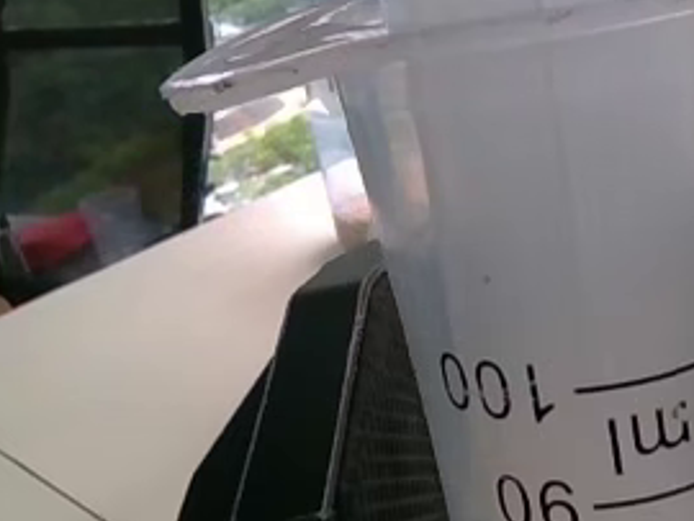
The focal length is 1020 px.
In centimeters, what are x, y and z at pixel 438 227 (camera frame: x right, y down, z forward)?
(0.7, -0.3, 7.8)

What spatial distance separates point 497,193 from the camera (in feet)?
0.243

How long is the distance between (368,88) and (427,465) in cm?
3.4

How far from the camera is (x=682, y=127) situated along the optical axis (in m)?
0.071

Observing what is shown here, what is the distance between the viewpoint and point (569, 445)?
7.9cm

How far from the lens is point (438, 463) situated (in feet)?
0.297

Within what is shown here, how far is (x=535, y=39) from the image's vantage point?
6.9cm

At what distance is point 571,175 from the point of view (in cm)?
7.2

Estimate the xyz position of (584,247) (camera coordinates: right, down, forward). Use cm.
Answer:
(1.7, -0.1, 7.3)

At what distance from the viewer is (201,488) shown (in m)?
0.072

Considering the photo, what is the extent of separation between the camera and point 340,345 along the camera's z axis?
0.081m

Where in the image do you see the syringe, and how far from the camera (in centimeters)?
[587, 293], 7.4 centimeters
